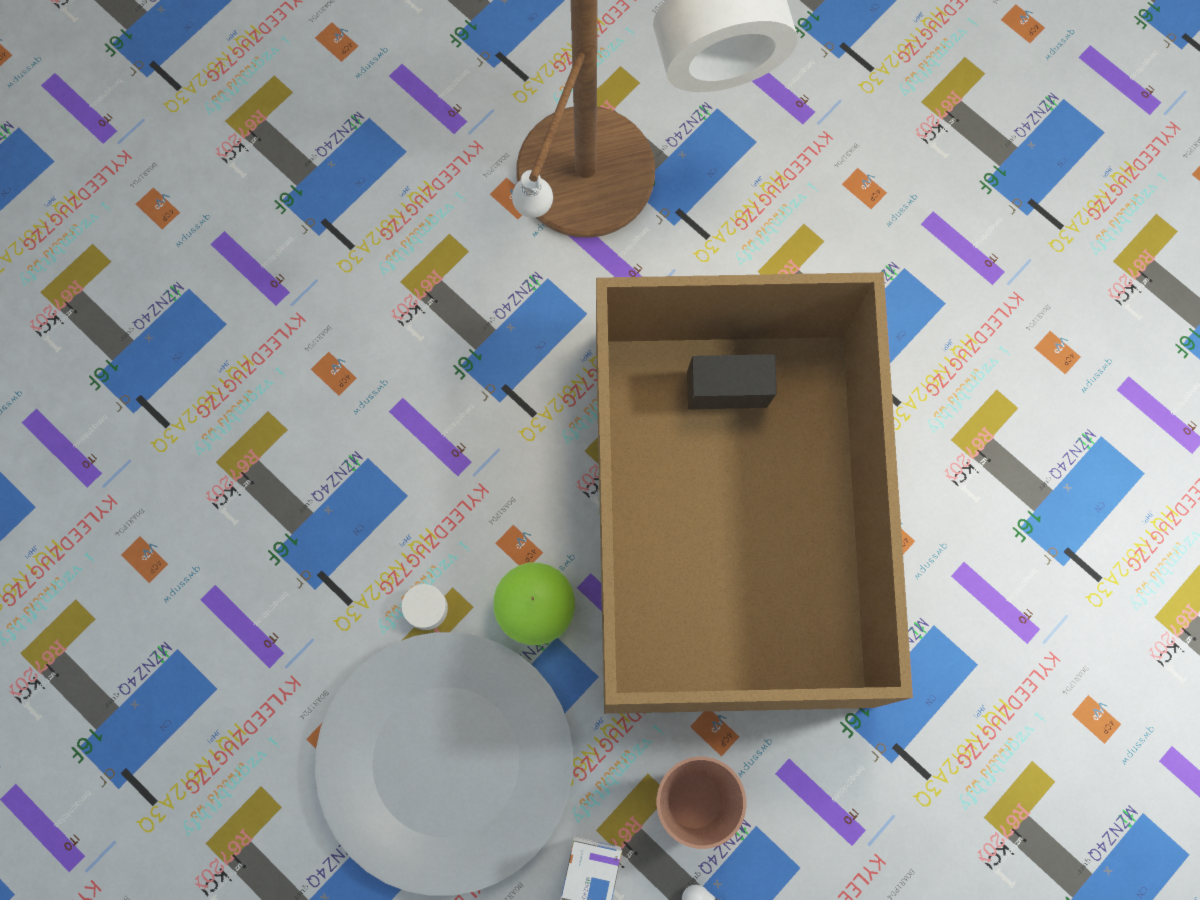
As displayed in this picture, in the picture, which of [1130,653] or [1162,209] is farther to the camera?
[1162,209]

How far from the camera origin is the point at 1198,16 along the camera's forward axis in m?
1.566

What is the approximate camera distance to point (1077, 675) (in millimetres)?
1410

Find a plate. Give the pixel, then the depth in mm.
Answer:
(444,763), 1384 mm

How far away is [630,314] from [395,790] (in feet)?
1.649

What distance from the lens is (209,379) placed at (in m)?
1.471

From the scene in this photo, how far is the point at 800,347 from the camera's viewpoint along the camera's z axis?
147.8 centimetres

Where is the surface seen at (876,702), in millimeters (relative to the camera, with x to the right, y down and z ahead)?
(246, 225, 1300)

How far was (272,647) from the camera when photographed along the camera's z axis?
1411 millimetres

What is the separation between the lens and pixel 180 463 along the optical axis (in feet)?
4.761

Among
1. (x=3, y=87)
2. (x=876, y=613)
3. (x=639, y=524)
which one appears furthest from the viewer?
(x=3, y=87)

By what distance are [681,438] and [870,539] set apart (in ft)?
0.715

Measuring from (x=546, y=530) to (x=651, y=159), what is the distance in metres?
0.401

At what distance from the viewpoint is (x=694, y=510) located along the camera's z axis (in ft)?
4.726

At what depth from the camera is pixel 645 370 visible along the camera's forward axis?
1.472m

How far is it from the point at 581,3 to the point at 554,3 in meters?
0.416

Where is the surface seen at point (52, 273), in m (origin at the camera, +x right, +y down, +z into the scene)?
(-0.560, -0.181, 1.495)
